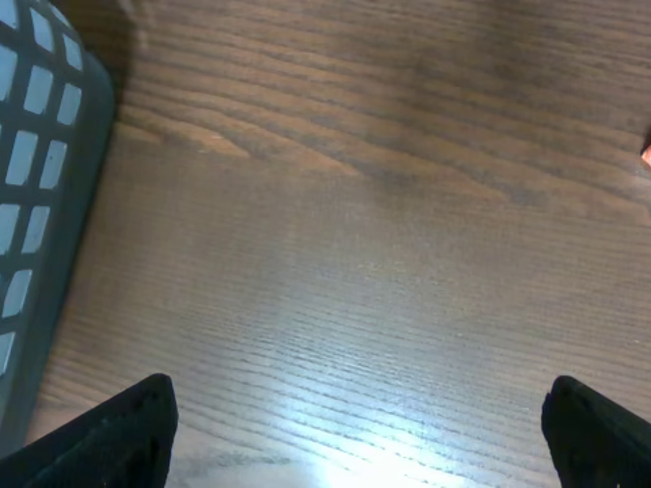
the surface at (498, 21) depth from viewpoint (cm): 25.8
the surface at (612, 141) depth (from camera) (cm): 24.6
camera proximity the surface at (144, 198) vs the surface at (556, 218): surface at (556, 218)
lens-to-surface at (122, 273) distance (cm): 30.3
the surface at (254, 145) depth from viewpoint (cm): 28.6
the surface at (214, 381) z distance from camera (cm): 29.1
